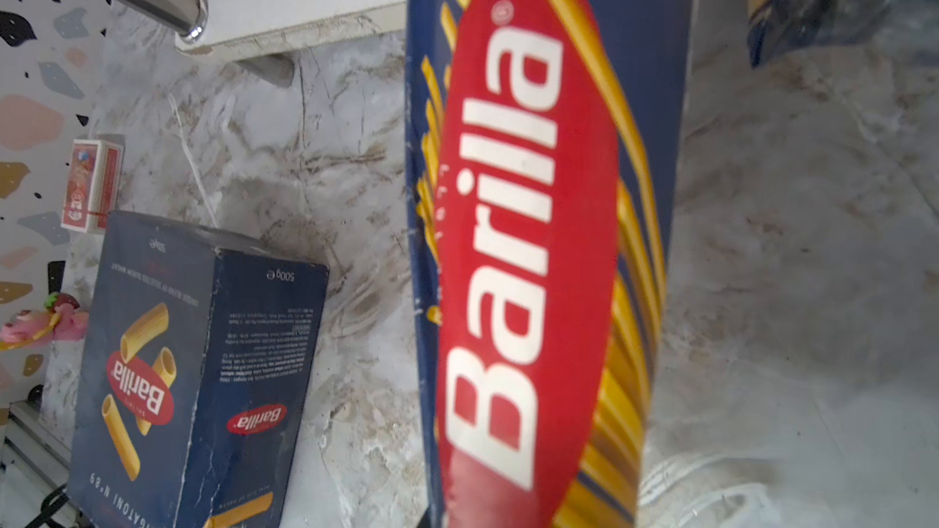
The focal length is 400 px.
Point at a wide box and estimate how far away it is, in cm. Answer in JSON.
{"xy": [206, 310], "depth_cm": 22.6}
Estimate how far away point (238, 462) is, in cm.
24.7
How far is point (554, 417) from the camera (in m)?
0.05
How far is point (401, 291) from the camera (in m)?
0.26
